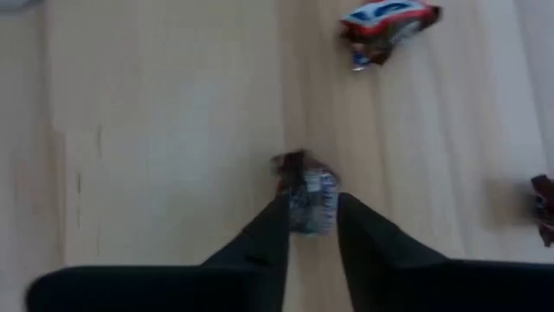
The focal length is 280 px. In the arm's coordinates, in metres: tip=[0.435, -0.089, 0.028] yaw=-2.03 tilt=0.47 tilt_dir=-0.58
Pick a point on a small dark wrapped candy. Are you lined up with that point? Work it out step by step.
Small dark wrapped candy: pixel (309, 198)
Going straight down, the gripper lands at: (303, 204)
Gap right in the image ≈ 0.002 m
Gap up in the image ≈ 0.002 m
Image right, in the arm's axes = (cos(yaw), sin(yaw)) = (cos(-2.03), sin(-2.03)) = (-0.443, -0.896)
Image up, in the arm's axes = (-sin(yaw), cos(yaw)) = (0.896, -0.443)
Move = gap right · image right + gap up · image up = 0.002 · (-0.443, -0.896) + 0.002 · (0.896, -0.443) = (0.001, -0.003) m
Goal = tip + move = (0.435, -0.089) + (0.001, -0.003) = (0.436, -0.092) m
Distance to move = √(0.001² + (-0.003)²) = 0.003 m
Lined up (within 0.02 m)? 0.003 < 0.02, so yes
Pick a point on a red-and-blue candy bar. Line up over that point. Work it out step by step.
Red-and-blue candy bar: pixel (387, 21)
Going straight down, the gripper lands at: (303, 204)
Gap right in the image ≈ 0.039 m
Gap up in the image ≈ 0.084 m
Image right, in the arm's axes = (cos(yaw), sin(yaw)) = (cos(-2.03), sin(-2.03)) = (-0.443, -0.896)
Image up, in the arm's axes = (-sin(yaw), cos(yaw)) = (0.896, -0.443)
Move = gap right · image right + gap up · image up = 0.039 · (-0.443, -0.896) + 0.084 · (0.896, -0.443) = (0.058, -0.072) m
Goal = tip + move = (0.435, -0.089) + (0.058, -0.072) = (0.493, -0.161) m
Distance to move = √(0.058² + (-0.072)²) = 0.092 m
Lined up to begin with (within 0.02 m)? 0.092 ≥ 0.02, so no
